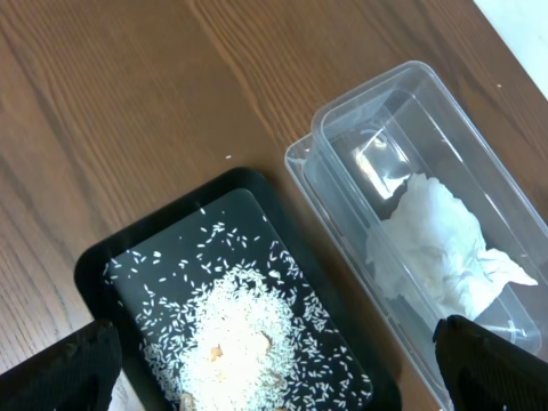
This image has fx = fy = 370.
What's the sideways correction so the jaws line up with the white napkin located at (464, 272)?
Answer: 19.0 cm to the right
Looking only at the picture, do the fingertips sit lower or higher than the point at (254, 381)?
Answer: higher
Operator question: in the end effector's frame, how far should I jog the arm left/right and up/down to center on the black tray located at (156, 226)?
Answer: 11.6 cm to the left, 10.5 cm down
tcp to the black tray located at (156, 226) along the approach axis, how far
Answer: ~24.5 cm
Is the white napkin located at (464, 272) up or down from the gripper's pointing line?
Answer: down
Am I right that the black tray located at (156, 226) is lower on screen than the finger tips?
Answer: no
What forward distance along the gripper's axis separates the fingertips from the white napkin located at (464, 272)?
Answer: ~23.4 cm
